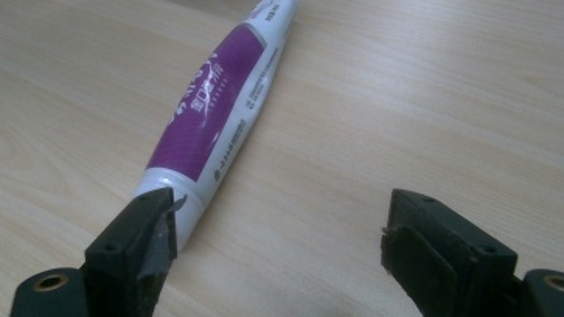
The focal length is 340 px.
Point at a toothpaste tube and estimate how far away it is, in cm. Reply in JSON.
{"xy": [221, 103], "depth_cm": 16.1}
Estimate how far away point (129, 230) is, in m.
0.073
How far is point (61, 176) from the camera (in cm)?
17.5
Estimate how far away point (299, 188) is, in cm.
16.2
